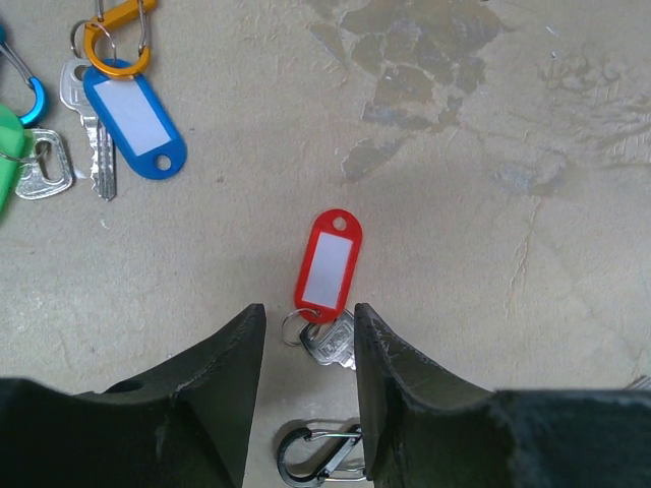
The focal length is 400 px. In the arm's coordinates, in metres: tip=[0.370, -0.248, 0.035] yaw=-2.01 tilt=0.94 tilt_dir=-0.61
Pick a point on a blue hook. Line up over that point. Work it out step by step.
Blue hook: at (35, 116)
Spot straight below the gripper: (301, 310)
Error right in the image ≈ -0.097 m
Error up in the image ≈ 0.070 m
Image right, in the arm's axes = (cos(yaw), sin(yaw)) = (cos(-2.01), sin(-2.01)) = (-0.425, -0.905)
Image up, in the arm's axes = (-sin(yaw), cos(yaw)) = (0.905, -0.425)
Move = error right × image right + error up × image up = -0.097 × (-0.425, -0.905) + 0.070 × (0.905, -0.425) = (0.105, 0.058) m
Target = tip + move = (0.370, -0.248) + (0.105, 0.058) = (0.475, -0.190) m
Length of the move = √(0.105² + 0.058²) = 0.120 m
Lined up to begin with (within 0.02 m)? 0.120 ≥ 0.02, so no
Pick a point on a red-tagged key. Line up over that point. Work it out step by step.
Red-tagged key: at (323, 282)
Spot straight below the gripper: (301, 310)
Error right in the image ≈ 0.010 m
Error up in the image ≈ 0.011 m
Image right, in the arm's axes = (cos(yaw), sin(yaw)) = (cos(-2.01), sin(-2.01)) = (-0.425, -0.905)
Image up, in the arm's axes = (-sin(yaw), cos(yaw)) = (0.905, -0.425)
Move = error right × image right + error up × image up = 0.010 × (-0.425, -0.905) + 0.011 × (0.905, -0.425) = (0.006, -0.014) m
Target = tip + move = (0.370, -0.248) + (0.006, -0.014) = (0.376, -0.262) m
Length of the move = √(0.006² + (-0.014)²) = 0.015 m
Lined up to begin with (within 0.02 m)? 0.015 < 0.02, so yes
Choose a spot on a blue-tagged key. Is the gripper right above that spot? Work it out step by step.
Blue-tagged key: at (127, 106)
Spot straight below the gripper: (301, 310)
Error right in the image ≈ -0.067 m
Error up in the image ≈ 0.078 m
Image right, in the arm's axes = (cos(yaw), sin(yaw)) = (cos(-2.01), sin(-2.01)) = (-0.425, -0.905)
Image up, in the arm's axes = (-sin(yaw), cos(yaw)) = (0.905, -0.425)
Move = error right × image right + error up × image up = -0.067 × (-0.425, -0.905) + 0.078 × (0.905, -0.425) = (0.099, 0.027) m
Target = tip + move = (0.370, -0.248) + (0.099, 0.027) = (0.469, -0.221) m
Length of the move = √(0.099² + 0.027²) = 0.103 m
Lined up (within 0.02 m)? 0.103 ≥ 0.02, so no
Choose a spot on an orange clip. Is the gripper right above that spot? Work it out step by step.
Orange clip: at (125, 17)
Spot straight below the gripper: (301, 310)
Error right in the image ≈ -0.070 m
Error up in the image ≈ 0.112 m
Image right, in the arm's axes = (cos(yaw), sin(yaw)) = (cos(-2.01), sin(-2.01)) = (-0.425, -0.905)
Image up, in the arm's axes = (-sin(yaw), cos(yaw)) = (0.905, -0.425)
Move = error right × image right + error up × image up = -0.070 × (-0.425, -0.905) + 0.112 × (0.905, -0.425) = (0.131, 0.016) m
Target = tip + move = (0.370, -0.248) + (0.131, 0.016) = (0.501, -0.232) m
Length of the move = √(0.131² + 0.016²) = 0.132 m
Lined up (within 0.02 m)? 0.132 ≥ 0.02, so no
